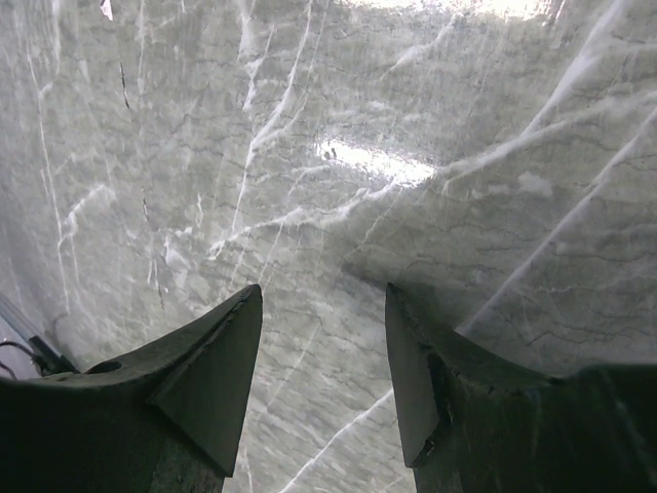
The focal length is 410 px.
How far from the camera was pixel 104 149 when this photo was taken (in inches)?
9.50

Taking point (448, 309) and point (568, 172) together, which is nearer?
point (568, 172)

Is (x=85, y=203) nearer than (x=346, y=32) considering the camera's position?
No

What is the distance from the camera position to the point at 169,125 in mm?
192

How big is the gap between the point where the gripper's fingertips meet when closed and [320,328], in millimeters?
39

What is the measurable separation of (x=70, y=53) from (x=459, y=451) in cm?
26.9

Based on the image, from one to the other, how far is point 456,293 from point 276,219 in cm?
8.0

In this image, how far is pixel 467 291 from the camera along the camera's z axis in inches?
5.14

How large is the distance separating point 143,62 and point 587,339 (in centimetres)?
20.9

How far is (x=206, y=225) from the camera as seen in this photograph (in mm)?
206

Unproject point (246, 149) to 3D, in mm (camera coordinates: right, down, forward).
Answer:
(-37, -39, 167)

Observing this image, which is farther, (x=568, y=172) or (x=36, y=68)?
(x=36, y=68)

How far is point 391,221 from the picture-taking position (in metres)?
0.138

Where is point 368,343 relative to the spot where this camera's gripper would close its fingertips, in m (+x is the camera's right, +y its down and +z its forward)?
(0.018, 0.023, 0.019)

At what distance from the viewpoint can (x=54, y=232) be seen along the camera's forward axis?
1.165ft

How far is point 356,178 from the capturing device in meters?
0.139

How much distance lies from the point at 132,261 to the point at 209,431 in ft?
0.721

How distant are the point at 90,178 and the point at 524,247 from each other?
270mm

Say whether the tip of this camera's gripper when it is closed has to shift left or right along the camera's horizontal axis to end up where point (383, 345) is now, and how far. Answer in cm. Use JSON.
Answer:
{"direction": "right", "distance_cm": 2.4}

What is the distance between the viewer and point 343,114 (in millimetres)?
133

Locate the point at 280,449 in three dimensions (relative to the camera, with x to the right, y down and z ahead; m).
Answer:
(-0.035, 0.129, 0.253)

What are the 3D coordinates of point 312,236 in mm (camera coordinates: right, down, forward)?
(-10, -3, 163)

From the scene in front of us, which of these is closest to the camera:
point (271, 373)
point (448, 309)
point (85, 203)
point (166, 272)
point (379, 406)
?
point (448, 309)

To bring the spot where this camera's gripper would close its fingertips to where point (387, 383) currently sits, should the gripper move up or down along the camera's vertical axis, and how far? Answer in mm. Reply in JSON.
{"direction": "down", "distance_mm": 40}

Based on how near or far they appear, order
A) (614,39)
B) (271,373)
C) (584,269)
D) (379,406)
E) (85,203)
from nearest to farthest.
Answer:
(614,39)
(584,269)
(379,406)
(271,373)
(85,203)

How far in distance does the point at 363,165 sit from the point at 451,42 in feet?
0.150

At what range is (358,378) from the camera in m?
0.181
